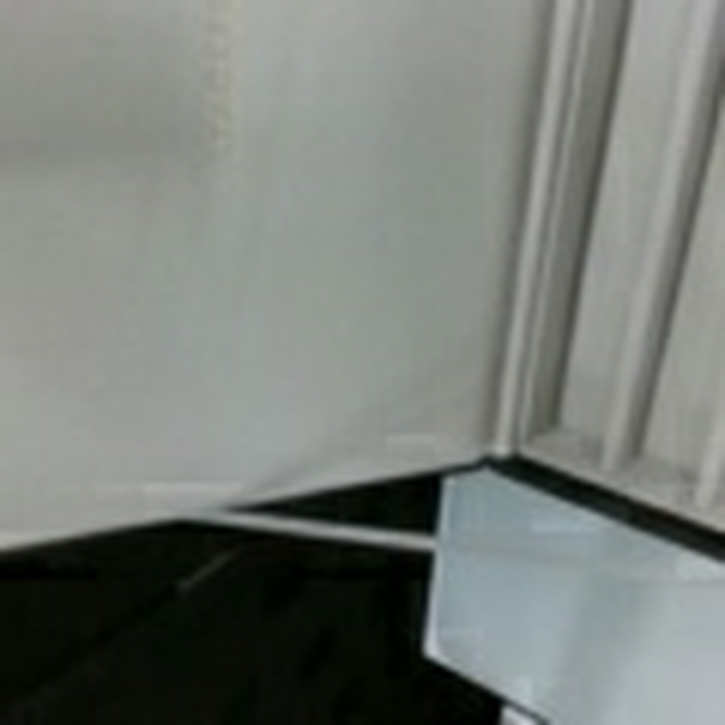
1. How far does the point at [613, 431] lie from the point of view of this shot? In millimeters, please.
282
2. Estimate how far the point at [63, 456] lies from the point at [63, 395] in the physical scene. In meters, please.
0.016
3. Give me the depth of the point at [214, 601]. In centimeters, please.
48.3
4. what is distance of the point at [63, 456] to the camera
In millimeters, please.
228
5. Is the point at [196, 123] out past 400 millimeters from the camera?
No.
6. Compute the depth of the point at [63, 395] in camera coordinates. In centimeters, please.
22.2
